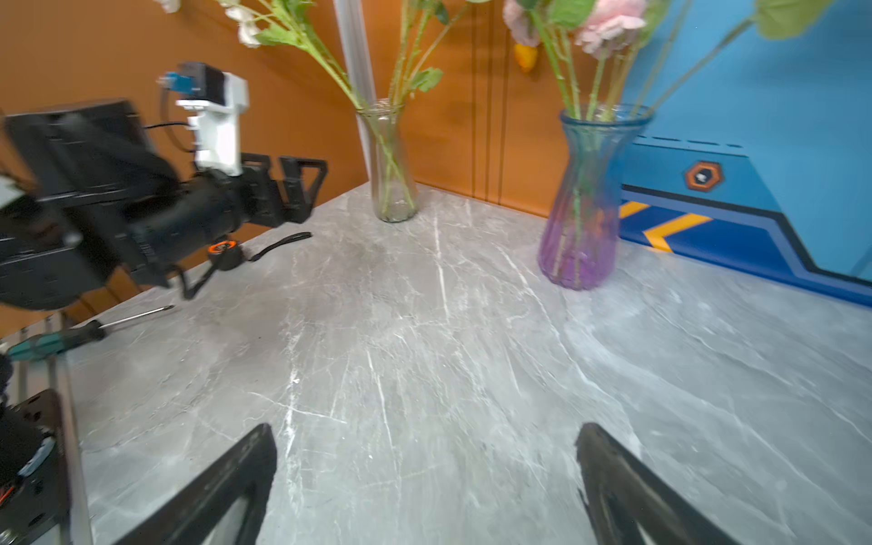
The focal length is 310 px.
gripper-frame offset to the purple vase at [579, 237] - 21.6 centimetres right / 7.1 centimetres down / 32.5 centimetres forward
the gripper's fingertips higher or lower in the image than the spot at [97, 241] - lower
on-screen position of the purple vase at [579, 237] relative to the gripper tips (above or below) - above
